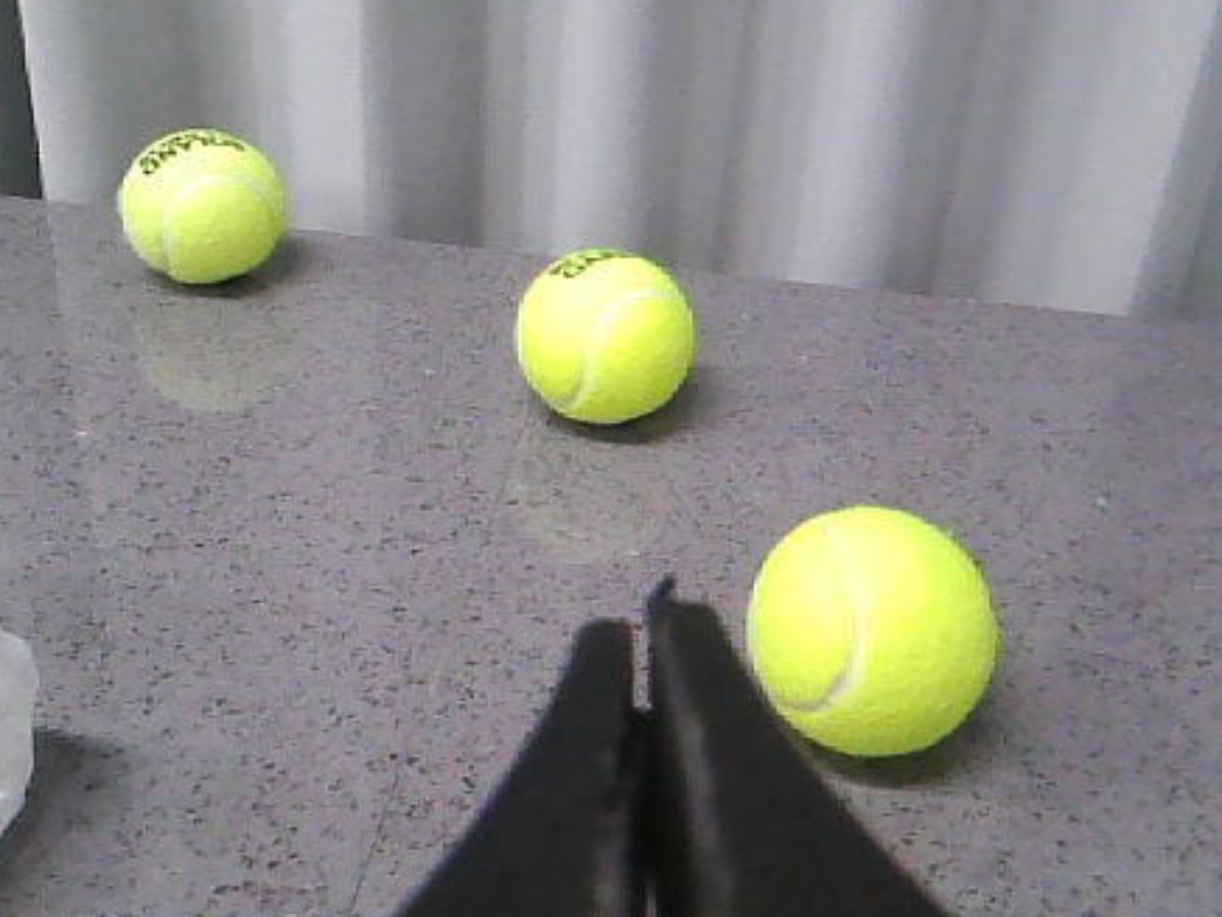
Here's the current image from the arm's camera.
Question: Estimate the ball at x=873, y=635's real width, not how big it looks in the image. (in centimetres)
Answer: 6.7 centimetres

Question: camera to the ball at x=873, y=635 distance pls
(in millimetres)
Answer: 354 millimetres

